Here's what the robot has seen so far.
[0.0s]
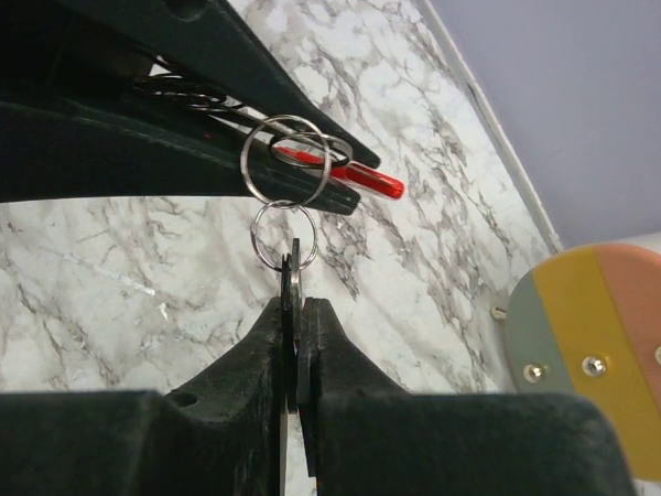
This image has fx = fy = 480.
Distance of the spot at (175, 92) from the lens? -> 11.6 centimeters.
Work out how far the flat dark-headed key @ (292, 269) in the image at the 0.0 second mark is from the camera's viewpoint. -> 13.1 centimeters.
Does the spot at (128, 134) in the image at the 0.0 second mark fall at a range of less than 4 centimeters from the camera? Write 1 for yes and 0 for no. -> 0
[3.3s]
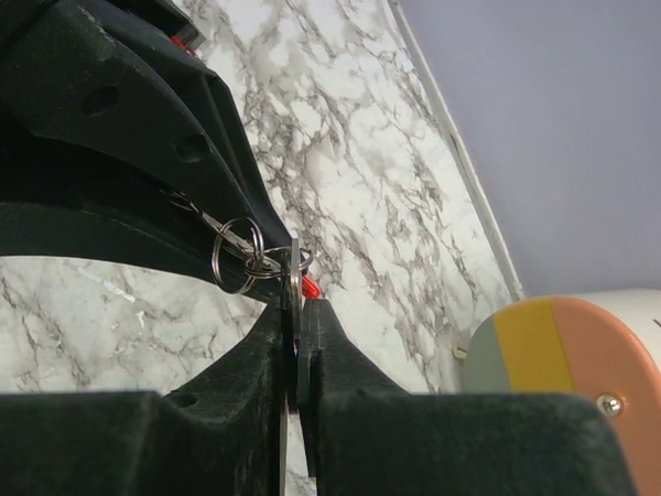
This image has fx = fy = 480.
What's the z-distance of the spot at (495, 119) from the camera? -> 74.5 centimeters.
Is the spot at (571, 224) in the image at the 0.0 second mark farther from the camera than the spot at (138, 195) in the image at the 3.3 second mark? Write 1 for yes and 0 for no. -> 1
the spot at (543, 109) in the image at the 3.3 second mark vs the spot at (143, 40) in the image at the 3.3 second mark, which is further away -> The spot at (543, 109) in the image at the 3.3 second mark.
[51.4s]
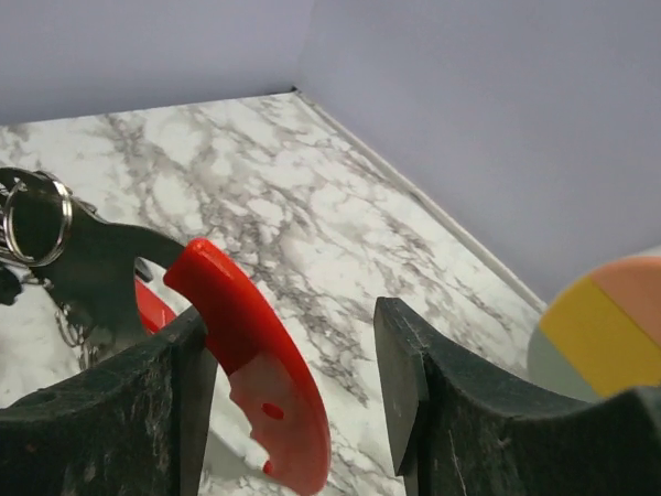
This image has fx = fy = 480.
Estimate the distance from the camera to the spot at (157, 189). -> 60.7 centimeters.
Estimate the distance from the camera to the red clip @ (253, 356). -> 11.8 centimeters.
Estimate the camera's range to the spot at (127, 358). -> 9.5 centimeters.
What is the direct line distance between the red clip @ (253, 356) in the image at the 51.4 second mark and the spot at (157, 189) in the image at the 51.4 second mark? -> 54.0 centimeters.
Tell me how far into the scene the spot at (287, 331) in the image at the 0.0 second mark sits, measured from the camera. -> 12.0 centimeters.
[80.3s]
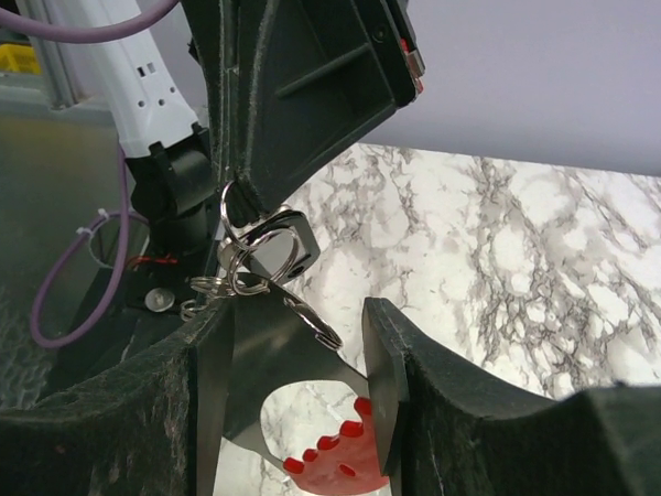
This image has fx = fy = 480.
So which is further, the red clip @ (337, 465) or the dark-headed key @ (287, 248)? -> The red clip.
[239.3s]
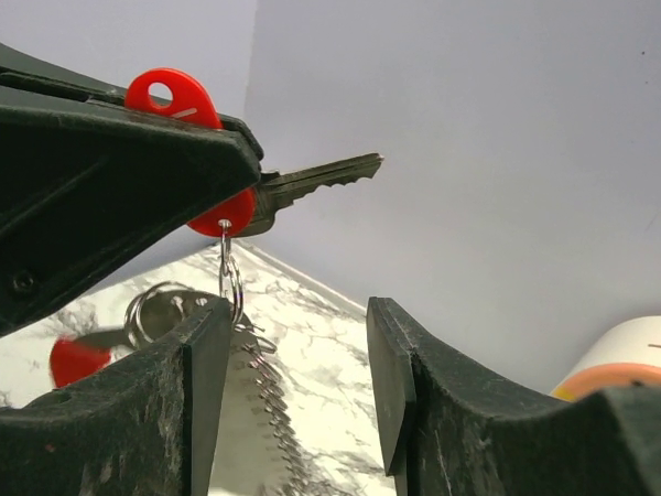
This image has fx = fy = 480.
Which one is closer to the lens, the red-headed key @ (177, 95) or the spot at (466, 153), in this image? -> The red-headed key @ (177, 95).
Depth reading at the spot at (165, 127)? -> 11.3 centimeters.
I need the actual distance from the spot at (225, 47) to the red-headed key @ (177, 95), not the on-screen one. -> 72.4 centimeters.
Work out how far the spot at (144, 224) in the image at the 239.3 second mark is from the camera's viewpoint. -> 12.5 centimeters.
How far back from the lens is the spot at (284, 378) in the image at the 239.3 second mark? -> 65.4 centimeters.
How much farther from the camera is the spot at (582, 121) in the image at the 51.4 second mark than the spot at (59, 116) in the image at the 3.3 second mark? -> 50.7 centimeters.
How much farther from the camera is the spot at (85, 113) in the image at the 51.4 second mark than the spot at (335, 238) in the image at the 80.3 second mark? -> 12.8 centimeters.
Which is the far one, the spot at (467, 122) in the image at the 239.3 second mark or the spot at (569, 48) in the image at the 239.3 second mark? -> The spot at (467, 122) in the image at the 239.3 second mark.
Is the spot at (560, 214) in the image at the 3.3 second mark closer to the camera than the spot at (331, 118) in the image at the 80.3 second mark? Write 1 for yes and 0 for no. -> 0
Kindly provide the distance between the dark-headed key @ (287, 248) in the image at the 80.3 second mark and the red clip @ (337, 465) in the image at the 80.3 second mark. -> 8.2 centimeters.
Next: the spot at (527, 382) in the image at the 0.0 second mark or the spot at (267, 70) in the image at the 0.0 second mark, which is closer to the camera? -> The spot at (267, 70) in the image at the 0.0 second mark.
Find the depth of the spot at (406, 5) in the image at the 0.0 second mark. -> 75.2 centimeters.
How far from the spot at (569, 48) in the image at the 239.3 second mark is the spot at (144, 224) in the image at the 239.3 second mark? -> 57.9 centimeters.
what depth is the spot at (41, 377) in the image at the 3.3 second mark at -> 42.1 centimeters.
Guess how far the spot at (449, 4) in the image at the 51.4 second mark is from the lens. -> 67.1 centimeters.
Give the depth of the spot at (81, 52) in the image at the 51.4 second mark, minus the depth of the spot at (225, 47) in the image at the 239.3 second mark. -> -11.5 centimeters.
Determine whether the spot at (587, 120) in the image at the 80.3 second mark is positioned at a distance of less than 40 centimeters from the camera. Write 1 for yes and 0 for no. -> 0
